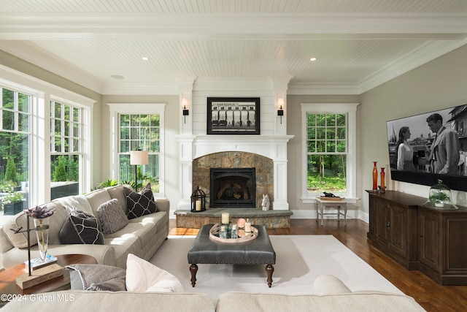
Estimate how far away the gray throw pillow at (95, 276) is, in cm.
117.0
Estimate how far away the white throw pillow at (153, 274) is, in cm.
118.8
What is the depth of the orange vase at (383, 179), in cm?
436.3
